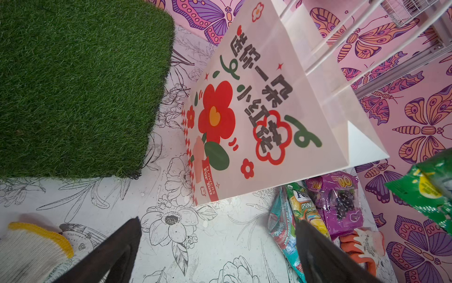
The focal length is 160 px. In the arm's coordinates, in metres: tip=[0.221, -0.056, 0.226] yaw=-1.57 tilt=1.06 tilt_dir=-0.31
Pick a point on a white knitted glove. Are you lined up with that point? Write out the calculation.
White knitted glove: at (32, 247)
Spot straight below the gripper: (155, 232)
Error right in the image ≈ -0.141 m
Error up in the image ≈ -0.015 m
Image right, in the arm's axes = (cos(yaw), sin(yaw)) = (cos(-1.57), sin(-1.57)) = (0.001, -1.000)
Image up, in the arm's axes = (-sin(yaw), cos(yaw)) = (1.000, 0.001)
Move = error right × image right + error up × image up = -0.141 × (0.001, -1.000) + (-0.015) × (1.000, 0.001) = (-0.015, 0.141) m
Goal = tip + move = (0.221, -0.056) + (-0.015, 0.141) = (0.206, 0.085) m
Length of the move = √((-0.015)² + 0.141²) = 0.142 m
Lined up (within 0.02 m)? 0.142 ≥ 0.02, so no
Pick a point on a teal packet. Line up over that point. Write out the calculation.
Teal packet: at (281, 233)
Spot straight below the gripper: (155, 232)
Error right in the image ≈ 0.253 m
Error up in the image ≈ -0.003 m
Image right, in the arm's axes = (cos(yaw), sin(yaw)) = (cos(-1.57), sin(-1.57)) = (0.001, -1.000)
Image up, in the arm's axes = (-sin(yaw), cos(yaw)) = (1.000, 0.001)
Move = error right × image right + error up × image up = 0.253 × (0.001, -1.000) + (-0.003) × (1.000, 0.001) = (-0.003, -0.253) m
Goal = tip + move = (0.221, -0.056) + (-0.003, -0.253) = (0.218, -0.309) m
Length of the move = √((-0.003)² + (-0.253)²) = 0.253 m
Lined up already (within 0.02 m)? 0.253 ≥ 0.02, so no
